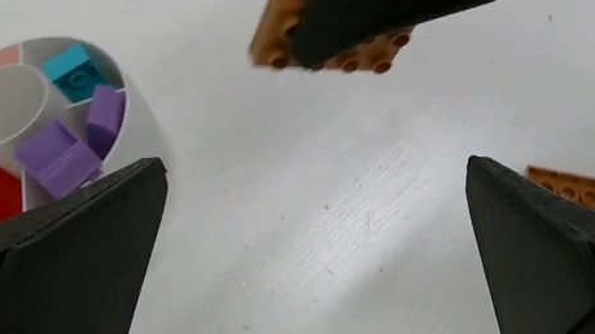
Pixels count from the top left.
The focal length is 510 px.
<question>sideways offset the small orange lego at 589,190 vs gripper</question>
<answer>Right: 20.0 cm.</answer>
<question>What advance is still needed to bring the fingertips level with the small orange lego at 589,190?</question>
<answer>11.1 cm.</answer>
